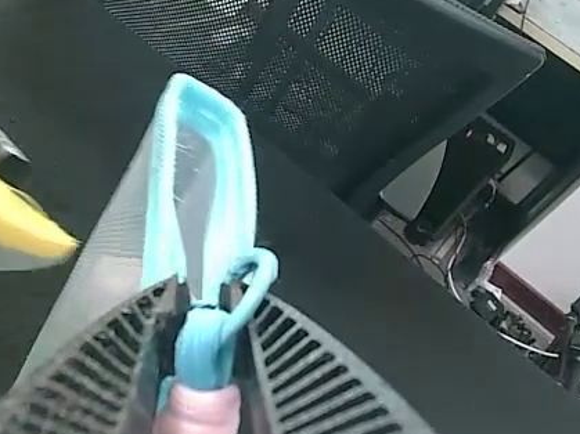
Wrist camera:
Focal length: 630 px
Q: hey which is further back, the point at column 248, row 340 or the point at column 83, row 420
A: point at column 248, row 340
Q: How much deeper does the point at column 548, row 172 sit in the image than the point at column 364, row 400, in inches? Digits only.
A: 58.8
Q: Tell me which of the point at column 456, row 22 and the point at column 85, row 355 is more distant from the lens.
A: point at column 456, row 22
